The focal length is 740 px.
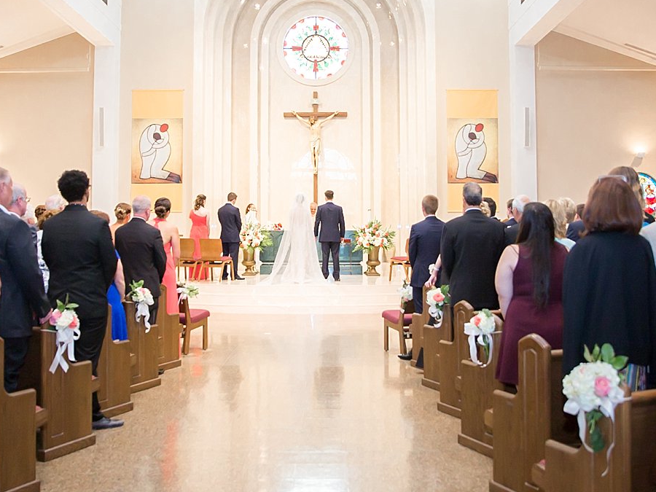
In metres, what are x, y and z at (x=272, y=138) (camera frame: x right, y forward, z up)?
(-1.31, 17.52, 2.58)

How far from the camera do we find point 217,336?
9.12 metres

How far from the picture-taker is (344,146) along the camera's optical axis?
17.5m

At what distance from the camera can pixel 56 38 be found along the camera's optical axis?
15139 millimetres

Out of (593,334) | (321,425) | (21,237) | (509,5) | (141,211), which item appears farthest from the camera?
(509,5)

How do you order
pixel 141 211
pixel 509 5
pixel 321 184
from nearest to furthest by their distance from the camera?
1. pixel 141 211
2. pixel 509 5
3. pixel 321 184

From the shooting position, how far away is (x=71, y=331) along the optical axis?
454cm

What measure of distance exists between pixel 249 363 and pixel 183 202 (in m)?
8.23

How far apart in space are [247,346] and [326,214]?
5084 millimetres

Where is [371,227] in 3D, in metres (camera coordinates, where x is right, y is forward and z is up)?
(0.85, 14.73, 0.39)

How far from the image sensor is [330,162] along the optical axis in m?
17.5

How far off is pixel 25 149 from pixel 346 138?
7136 millimetres

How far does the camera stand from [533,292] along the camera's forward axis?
161 inches

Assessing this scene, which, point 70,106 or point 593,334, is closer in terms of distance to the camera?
point 593,334

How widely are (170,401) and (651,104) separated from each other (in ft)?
43.2

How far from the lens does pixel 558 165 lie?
1512cm

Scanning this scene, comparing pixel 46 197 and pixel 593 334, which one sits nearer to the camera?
pixel 593 334

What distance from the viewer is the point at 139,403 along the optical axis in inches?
233

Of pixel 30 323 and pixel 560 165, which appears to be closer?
pixel 30 323

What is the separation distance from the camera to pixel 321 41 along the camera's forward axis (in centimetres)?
1756

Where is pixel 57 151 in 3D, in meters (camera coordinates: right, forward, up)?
(-5.67, 15.36, 1.99)

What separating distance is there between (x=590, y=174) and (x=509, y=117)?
2051mm

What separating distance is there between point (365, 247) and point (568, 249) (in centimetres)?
1034
